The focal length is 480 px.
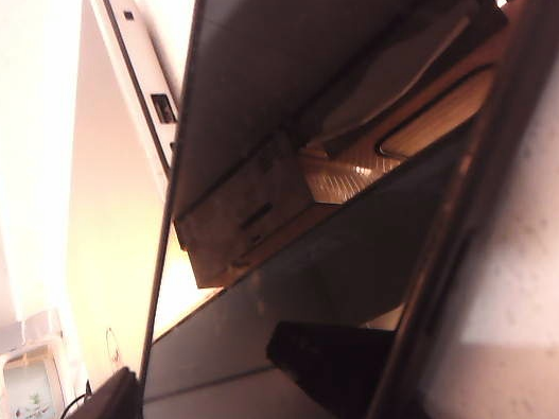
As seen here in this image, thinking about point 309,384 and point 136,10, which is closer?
point 309,384

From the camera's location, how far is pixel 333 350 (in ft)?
0.316

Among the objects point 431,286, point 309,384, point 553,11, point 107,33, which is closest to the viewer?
point 553,11

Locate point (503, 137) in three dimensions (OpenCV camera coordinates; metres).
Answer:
(0.031, -0.010, 0.064)

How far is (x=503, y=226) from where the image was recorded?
6.7cm

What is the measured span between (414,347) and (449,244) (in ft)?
0.068

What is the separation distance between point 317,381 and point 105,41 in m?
0.144

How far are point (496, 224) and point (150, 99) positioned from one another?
13.7 centimetres

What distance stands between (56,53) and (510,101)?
1.163 ft

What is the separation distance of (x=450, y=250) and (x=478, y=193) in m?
0.011

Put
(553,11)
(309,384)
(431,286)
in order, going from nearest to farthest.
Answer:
(553,11)
(431,286)
(309,384)

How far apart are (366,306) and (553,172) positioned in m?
0.042

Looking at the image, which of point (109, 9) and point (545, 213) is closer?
point (545, 213)

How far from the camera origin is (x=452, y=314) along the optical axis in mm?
77

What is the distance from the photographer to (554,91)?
0.193 ft

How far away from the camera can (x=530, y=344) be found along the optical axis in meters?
0.067

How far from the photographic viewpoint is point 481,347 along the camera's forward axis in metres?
0.074

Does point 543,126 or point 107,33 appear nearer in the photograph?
point 543,126

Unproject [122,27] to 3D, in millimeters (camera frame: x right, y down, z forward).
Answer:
(-59, -69, 185)

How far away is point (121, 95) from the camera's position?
0.174 m

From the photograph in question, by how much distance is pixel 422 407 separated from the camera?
0.082 meters

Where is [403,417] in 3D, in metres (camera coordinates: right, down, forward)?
(0.021, 0.036, 0.083)

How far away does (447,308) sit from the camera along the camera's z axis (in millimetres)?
78
